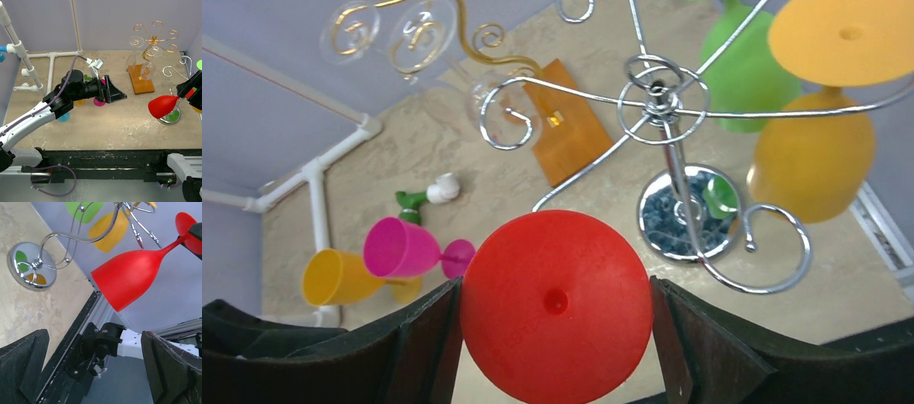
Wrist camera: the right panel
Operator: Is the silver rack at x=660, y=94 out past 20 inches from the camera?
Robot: no
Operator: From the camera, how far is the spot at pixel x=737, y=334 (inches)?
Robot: 3.3 inches
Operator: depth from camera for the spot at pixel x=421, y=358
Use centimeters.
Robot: 9.5 centimeters
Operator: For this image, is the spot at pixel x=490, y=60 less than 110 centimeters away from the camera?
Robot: yes
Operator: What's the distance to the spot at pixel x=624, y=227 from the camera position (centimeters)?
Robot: 55.3 centimeters
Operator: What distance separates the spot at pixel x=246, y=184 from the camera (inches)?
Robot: 36.0 inches
